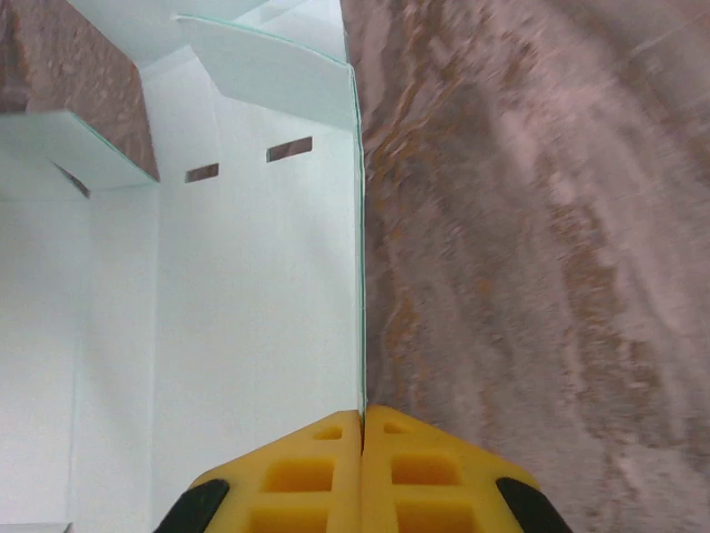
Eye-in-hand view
Work out how far pixel 385,249 is from pixel 676,394.
A: 15.3 cm
B: 7.6 cm
Answer: A
Pixel 665,314 — depth?
A: 9.5 cm
B: 20.7 cm
C: 45.0 cm
Answer: B
i need the depth for pixel 661,388
A: 20.2 cm
B: 13.3 cm
Answer: A
Say the depth of pixel 530,468.
A: 9.6 cm
B: 19.4 cm
C: 4.7 cm
Answer: B
Is pixel 385,249 more distant from the camera than 9 cm?
A: Yes
B: No
Answer: A
how far away is pixel 392,47 from the camera in this shot
A: 6.9 cm
B: 3.9 cm
C: 22.3 cm
D: 12.4 cm
Answer: C
Range to pixel 676,394?
A: 20.2 cm
B: 36.4 cm
Answer: A
